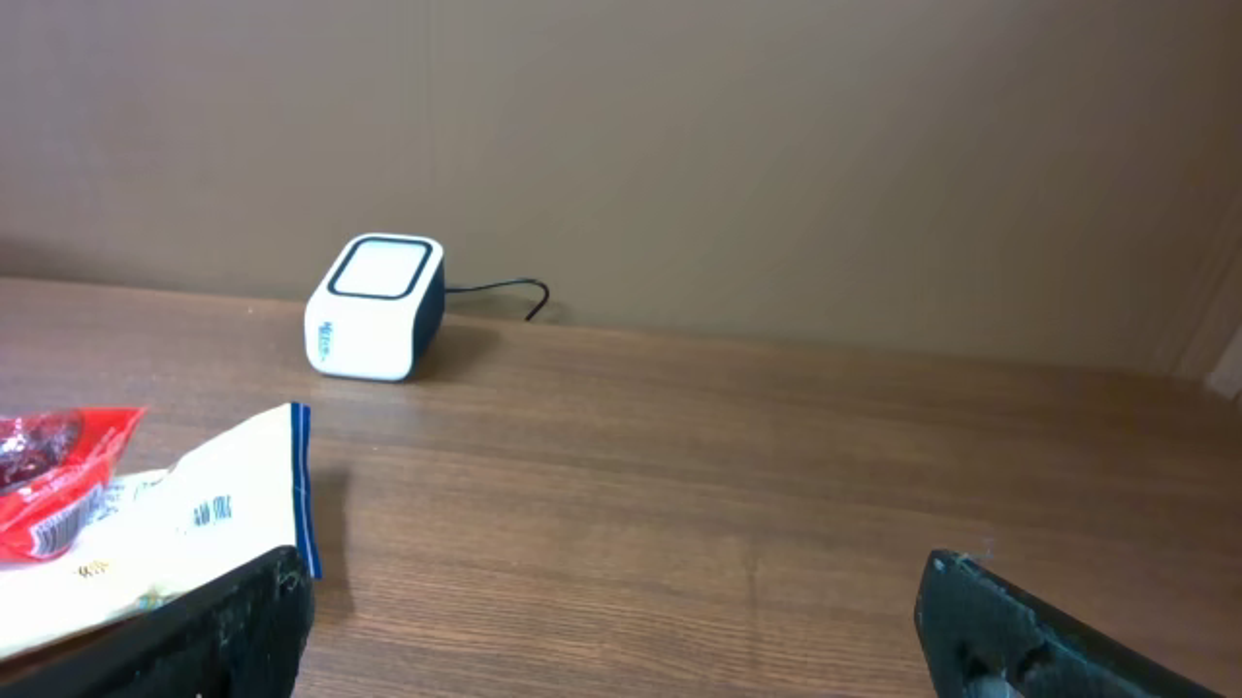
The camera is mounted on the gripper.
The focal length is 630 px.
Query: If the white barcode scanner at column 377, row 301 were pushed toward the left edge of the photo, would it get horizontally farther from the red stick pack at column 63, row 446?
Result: no
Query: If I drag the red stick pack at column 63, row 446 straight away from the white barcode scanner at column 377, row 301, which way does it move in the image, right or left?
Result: left
